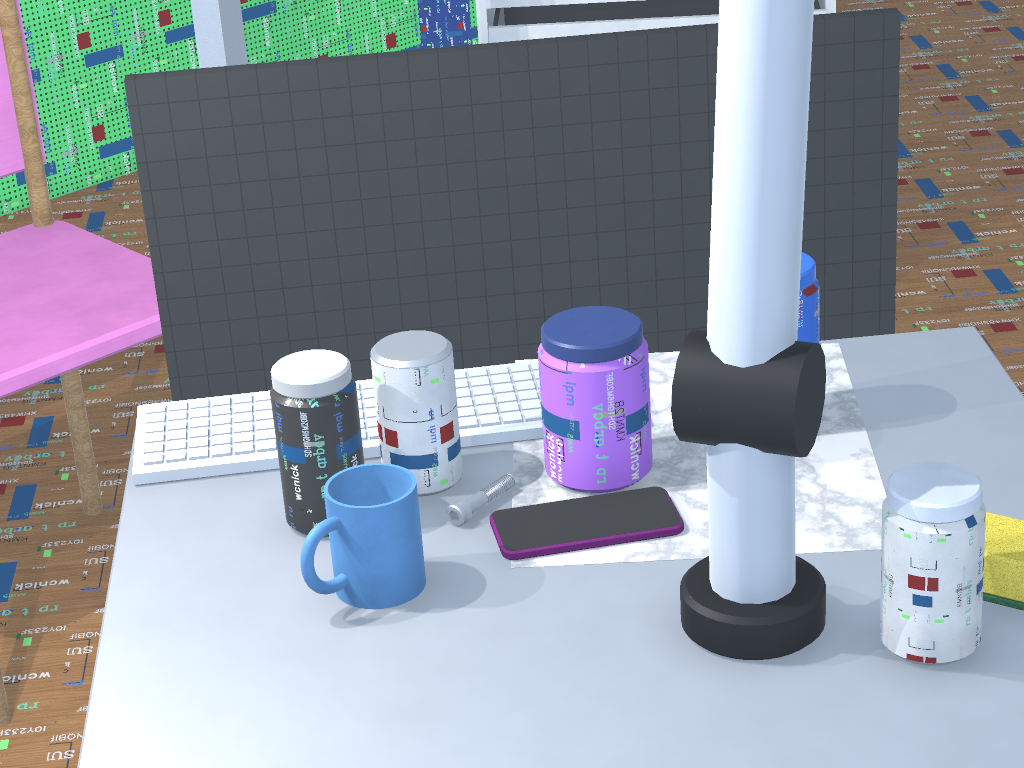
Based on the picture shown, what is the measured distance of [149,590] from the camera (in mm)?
1587

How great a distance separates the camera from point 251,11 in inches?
178.92

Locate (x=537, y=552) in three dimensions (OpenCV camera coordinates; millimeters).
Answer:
(19, 129, 1590)

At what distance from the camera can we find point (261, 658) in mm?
1492

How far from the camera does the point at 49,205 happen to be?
288.6 cm

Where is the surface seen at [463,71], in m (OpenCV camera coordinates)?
(-0.049, -0.316, 2.108)

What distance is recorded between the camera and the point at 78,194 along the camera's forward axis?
4349 millimetres

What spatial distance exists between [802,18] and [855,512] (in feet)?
1.499

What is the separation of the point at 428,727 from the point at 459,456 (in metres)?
0.344

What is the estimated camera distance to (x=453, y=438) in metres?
1.684

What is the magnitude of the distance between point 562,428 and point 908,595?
1.165 feet

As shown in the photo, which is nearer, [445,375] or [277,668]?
[277,668]

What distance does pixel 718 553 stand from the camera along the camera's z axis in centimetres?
144.8

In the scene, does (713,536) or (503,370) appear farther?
(503,370)

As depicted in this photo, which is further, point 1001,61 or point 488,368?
point 1001,61

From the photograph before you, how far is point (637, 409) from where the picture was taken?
165.4cm

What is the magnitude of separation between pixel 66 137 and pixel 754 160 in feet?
10.461
